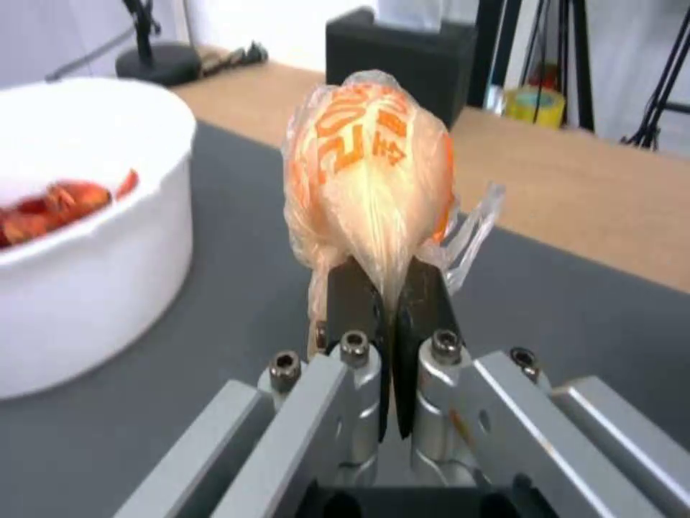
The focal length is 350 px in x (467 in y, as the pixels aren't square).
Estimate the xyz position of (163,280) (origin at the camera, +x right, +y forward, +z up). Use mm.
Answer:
(-132, 252, -12)

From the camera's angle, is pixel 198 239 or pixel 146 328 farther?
pixel 198 239

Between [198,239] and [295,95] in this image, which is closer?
[198,239]

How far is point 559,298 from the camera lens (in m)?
0.278

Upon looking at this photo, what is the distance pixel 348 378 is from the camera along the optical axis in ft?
0.258

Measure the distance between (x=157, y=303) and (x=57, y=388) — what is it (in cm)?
6.8

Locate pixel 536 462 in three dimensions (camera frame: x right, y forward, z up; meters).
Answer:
(0.034, 0.062, -0.028)

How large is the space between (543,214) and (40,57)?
3.528 ft

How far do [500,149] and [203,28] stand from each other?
68.6 cm

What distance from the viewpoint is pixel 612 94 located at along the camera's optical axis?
2297 mm

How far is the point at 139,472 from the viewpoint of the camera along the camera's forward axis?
189 millimetres

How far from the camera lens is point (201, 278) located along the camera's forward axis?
0.925ft

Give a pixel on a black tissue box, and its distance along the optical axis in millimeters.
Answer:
(399, 62), 486 millimeters

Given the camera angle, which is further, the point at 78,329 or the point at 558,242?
the point at 558,242

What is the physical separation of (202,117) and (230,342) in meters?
0.323

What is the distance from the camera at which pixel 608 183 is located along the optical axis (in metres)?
0.391

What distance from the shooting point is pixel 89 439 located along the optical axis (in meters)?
0.200

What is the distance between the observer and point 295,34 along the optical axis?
69.0 centimetres
